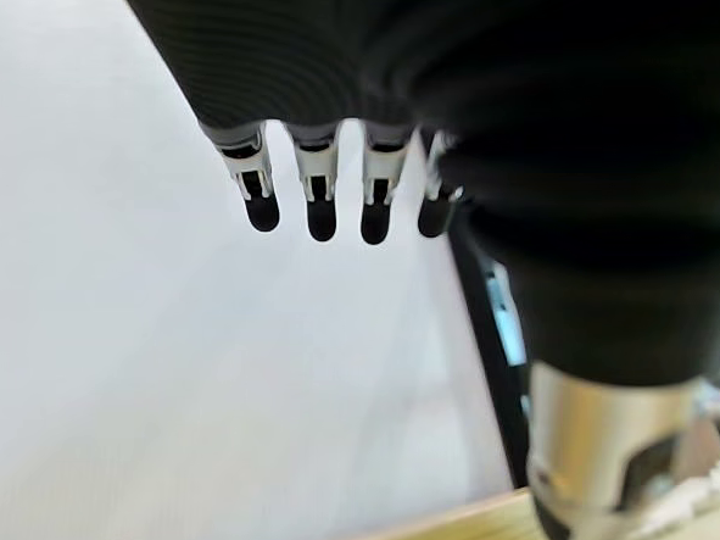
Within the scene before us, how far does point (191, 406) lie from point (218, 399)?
0.51 inches

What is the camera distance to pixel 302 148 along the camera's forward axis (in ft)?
0.45

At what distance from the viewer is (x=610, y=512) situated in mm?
69

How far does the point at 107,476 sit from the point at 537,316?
20.0cm

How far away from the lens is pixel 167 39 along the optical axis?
2.95 inches

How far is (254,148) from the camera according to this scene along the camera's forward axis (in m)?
0.13

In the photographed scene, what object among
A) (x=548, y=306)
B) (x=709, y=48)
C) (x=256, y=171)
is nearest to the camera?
(x=709, y=48)

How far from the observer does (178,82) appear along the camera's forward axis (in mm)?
90

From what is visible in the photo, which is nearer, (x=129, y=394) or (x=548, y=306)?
(x=548, y=306)

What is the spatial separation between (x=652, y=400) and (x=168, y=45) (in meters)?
0.11

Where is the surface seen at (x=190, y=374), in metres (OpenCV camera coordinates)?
(-0.088, 0.055, 0.201)

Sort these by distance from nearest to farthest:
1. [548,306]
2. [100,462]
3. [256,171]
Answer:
[548,306] → [256,171] → [100,462]

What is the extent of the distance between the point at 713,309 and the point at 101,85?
0.960 feet

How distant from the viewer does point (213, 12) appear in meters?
0.07

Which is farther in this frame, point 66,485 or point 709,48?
point 66,485

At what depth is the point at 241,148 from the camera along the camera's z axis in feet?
0.42

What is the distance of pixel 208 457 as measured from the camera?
0.19 meters

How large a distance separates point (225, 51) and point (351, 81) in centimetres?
2.4

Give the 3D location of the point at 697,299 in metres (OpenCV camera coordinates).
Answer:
(0.043, 0.004, 0.046)

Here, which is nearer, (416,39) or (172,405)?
(416,39)

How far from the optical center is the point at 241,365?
0.21 meters

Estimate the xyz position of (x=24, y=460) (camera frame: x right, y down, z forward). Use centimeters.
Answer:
(-14.2, 8.1, 16.2)
